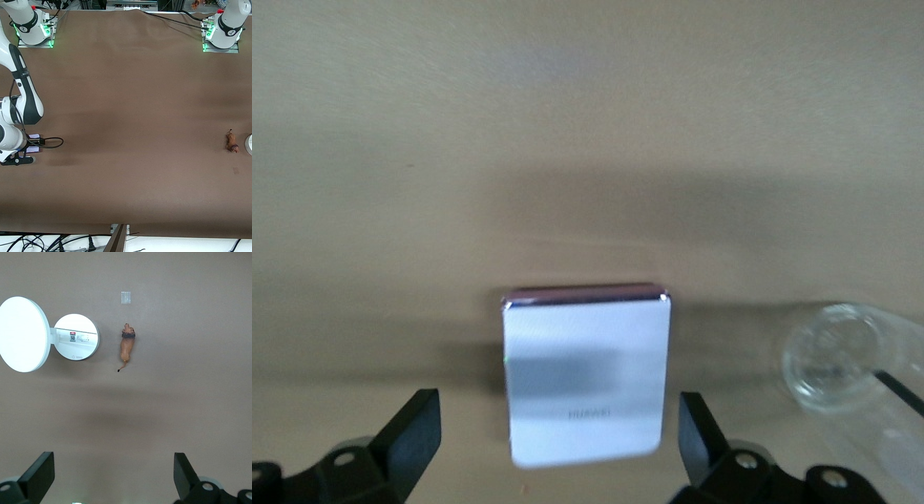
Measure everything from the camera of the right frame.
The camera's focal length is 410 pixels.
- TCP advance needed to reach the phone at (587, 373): 29 mm
